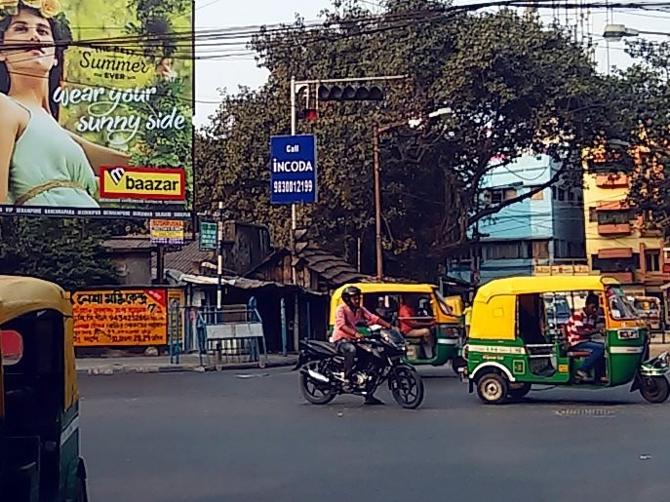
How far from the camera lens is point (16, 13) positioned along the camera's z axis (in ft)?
100

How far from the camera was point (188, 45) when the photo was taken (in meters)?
32.5

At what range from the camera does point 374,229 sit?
45169mm

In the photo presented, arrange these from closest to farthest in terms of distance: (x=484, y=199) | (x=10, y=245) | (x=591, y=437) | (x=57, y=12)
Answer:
(x=591, y=437) < (x=57, y=12) < (x=10, y=245) < (x=484, y=199)

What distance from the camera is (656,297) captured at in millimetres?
62237

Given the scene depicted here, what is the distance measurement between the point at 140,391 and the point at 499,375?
7.03 meters

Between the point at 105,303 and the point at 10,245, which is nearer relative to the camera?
the point at 105,303

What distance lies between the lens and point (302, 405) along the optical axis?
19.3 m

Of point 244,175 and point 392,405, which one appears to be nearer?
point 392,405

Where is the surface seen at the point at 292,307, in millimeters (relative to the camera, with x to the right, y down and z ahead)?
(-1274, 1669, 37935)

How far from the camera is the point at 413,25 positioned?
41824 mm

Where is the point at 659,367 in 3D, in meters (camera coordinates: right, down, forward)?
(4.72, 1.70, 19.00)

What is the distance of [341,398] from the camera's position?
20559 millimetres

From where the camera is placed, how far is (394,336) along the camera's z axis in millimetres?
19142

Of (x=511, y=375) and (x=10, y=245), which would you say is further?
(x=10, y=245)

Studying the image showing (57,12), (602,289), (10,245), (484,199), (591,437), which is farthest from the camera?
(484,199)

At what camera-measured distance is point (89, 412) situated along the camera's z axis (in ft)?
60.7

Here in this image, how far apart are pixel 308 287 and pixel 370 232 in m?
5.62

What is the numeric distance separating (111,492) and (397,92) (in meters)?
33.0

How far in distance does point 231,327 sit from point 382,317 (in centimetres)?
639

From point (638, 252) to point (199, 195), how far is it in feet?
112

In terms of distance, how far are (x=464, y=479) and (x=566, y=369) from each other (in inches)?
292

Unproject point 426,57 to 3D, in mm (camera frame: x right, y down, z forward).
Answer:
(3034, -6404, 42508)
